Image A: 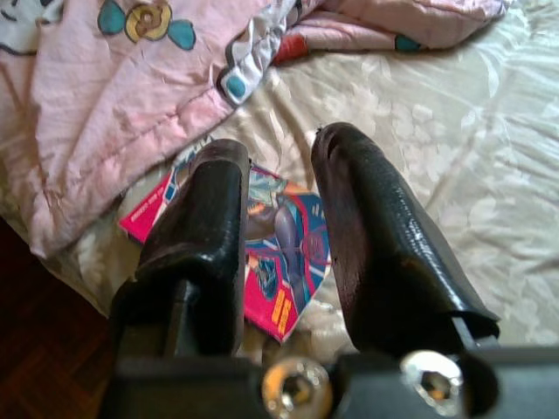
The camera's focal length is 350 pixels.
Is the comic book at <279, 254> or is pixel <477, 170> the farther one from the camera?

pixel <477, 170>

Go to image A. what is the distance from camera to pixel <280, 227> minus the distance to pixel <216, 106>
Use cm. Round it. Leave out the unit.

-9

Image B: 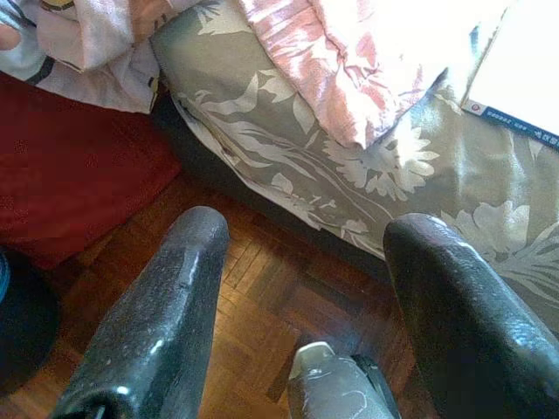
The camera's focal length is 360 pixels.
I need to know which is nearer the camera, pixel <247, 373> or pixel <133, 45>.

pixel <133, 45>

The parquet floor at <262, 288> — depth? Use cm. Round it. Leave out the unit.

69

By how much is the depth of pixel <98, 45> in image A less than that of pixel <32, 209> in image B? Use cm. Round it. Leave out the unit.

8

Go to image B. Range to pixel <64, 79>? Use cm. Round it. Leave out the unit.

42

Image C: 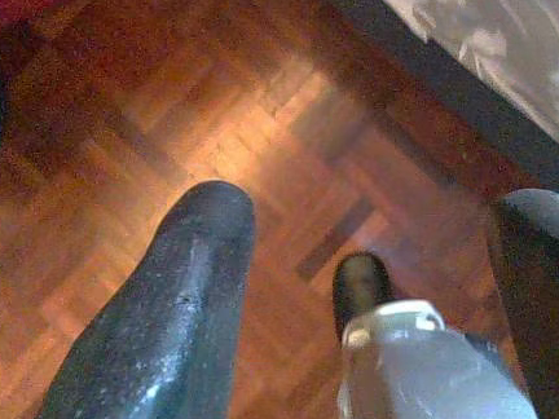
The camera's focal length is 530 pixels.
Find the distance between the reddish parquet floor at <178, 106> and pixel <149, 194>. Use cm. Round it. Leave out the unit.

12

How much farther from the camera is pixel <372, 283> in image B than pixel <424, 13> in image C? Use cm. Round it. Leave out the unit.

25

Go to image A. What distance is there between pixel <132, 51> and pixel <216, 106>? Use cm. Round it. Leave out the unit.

14

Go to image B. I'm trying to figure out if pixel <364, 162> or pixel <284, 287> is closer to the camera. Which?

pixel <364, 162>

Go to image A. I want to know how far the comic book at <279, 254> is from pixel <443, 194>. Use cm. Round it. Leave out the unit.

22

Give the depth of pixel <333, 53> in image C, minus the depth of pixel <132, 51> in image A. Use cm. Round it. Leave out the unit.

18

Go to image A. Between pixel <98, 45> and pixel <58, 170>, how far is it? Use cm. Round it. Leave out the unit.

19

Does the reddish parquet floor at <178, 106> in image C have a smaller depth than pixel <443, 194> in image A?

no

